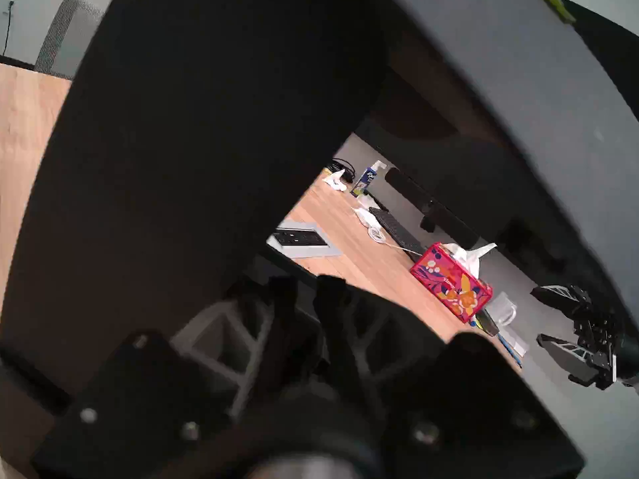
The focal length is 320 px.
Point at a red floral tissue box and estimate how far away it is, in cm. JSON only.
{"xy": [436, 269], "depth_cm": 97.7}
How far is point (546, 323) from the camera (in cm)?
110.2
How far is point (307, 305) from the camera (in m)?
0.288
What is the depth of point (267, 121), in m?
0.081
